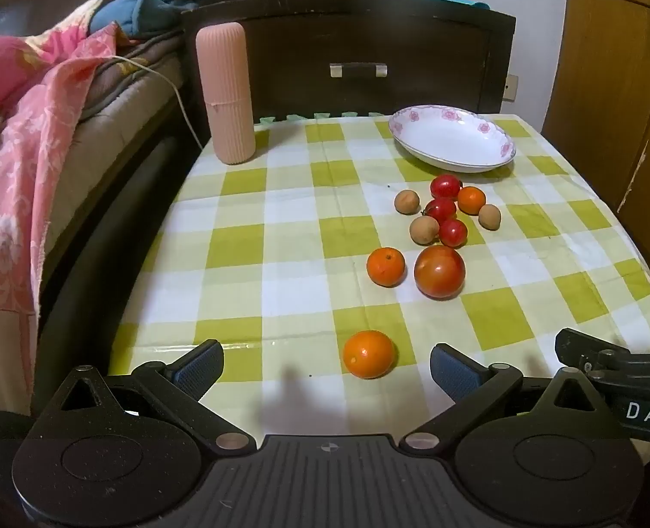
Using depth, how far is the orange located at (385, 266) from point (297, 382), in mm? 116 mm
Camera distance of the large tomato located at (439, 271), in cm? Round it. 24 cm
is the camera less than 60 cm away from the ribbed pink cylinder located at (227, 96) yes
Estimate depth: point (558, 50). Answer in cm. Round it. 68 cm
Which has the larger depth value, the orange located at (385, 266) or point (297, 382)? the orange located at (385, 266)
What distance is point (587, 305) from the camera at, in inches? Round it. 10 in
